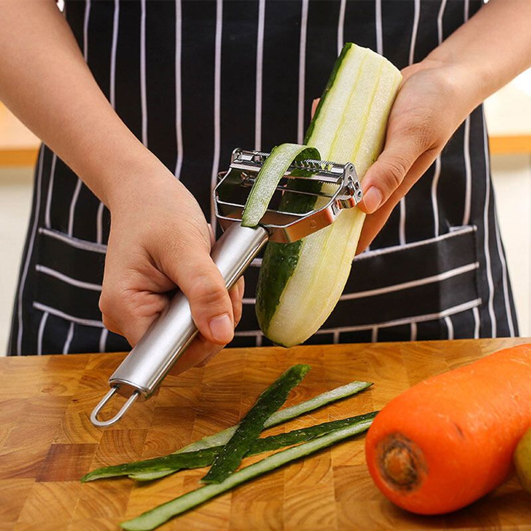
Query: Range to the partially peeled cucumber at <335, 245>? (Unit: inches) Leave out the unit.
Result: 28.1
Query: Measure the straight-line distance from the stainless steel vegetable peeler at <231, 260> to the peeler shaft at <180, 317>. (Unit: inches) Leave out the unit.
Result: 1.6
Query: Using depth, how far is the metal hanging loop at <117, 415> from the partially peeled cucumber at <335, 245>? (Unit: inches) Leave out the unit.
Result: 6.7
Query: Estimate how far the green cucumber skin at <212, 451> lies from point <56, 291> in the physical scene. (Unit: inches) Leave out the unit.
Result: 9.2
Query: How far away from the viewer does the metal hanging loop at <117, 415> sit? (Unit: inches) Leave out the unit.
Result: 23.9
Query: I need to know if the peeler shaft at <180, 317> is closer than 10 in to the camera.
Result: No
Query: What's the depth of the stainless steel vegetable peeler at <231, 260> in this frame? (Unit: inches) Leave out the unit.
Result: 25.6
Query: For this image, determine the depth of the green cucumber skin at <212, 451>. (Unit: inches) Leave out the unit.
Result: 25.7
